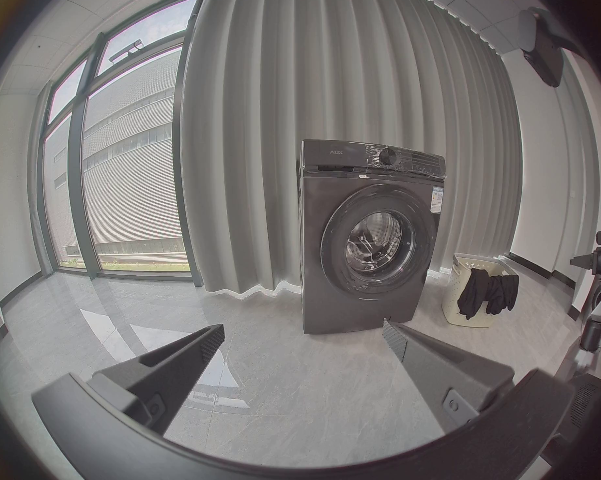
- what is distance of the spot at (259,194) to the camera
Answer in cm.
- The camera is 91.2 cm from the spot at (259,194).
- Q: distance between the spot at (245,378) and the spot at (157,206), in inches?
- ~55.3 in
